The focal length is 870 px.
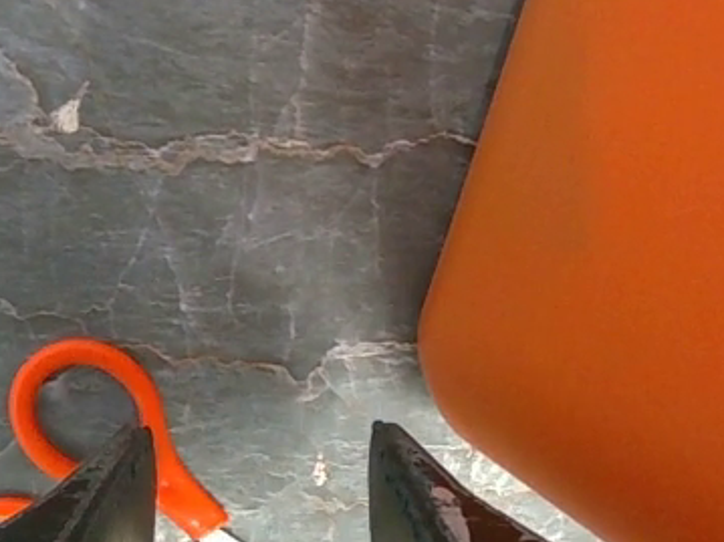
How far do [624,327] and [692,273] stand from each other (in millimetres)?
12

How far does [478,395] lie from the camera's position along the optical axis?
0.14 meters

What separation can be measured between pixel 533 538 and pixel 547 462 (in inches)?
1.37

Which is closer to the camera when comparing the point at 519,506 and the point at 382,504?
the point at 382,504

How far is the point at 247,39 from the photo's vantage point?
0.15 metres

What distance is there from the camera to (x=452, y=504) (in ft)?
0.34

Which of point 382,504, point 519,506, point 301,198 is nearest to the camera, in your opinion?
point 382,504

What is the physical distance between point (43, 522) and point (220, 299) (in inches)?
2.52

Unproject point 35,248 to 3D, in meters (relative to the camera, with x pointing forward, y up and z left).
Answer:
(0.137, 0.004, 0.053)

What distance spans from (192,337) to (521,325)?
0.06 metres

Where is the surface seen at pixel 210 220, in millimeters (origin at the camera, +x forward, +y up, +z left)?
(148, 8, 26)

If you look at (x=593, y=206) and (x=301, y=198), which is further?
(x=301, y=198)

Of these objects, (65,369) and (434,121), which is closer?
(65,369)

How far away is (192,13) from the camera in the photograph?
0.14m

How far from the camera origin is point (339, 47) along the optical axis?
0.15 meters

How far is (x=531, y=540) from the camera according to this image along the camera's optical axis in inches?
3.73

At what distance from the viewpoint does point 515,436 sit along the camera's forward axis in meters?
0.14

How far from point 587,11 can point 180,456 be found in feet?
0.33

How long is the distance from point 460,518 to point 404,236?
0.07m

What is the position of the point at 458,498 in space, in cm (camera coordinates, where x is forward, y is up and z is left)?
(10.6, -2.8, -1.1)

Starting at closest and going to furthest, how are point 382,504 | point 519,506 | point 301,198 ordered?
point 382,504 → point 301,198 → point 519,506

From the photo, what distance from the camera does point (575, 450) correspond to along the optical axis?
0.12 meters

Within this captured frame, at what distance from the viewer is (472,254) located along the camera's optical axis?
152mm
